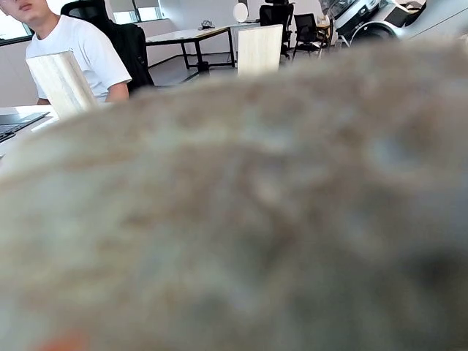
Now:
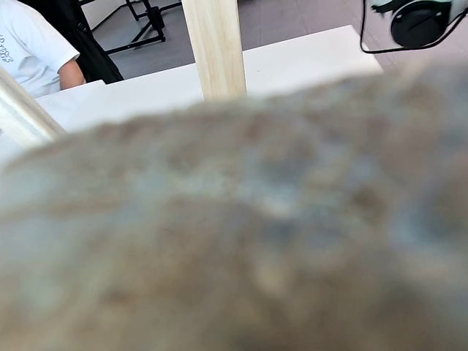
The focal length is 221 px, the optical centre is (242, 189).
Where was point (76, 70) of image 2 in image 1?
[124, 91]
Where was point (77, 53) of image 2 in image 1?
[129, 78]
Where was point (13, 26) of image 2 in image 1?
[83, 43]
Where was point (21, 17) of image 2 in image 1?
[93, 38]
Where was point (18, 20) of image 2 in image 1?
[89, 40]
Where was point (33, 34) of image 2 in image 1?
[98, 54]
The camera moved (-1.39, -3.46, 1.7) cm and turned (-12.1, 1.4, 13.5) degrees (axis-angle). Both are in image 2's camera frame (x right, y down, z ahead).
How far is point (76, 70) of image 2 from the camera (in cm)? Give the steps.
In image 1: (124, 91)
Lens distortion: small
With the camera's turn undone = (124, 91) rotated by (12.1, -1.4, -13.5) degrees = (75, 64)
Shift in y = 64 - 70 = -6 px, too small to triangulate
Depth ~ 94.2 cm
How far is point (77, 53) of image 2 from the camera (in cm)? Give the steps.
In image 1: (129, 78)
Lens distortion: small
With the camera's turn undone = (129, 78) rotated by (12.1, -1.4, -13.5) degrees = (75, 47)
Shift in y = 47 - 53 = -6 px, too small to triangulate
Depth ~ 92.4 cm
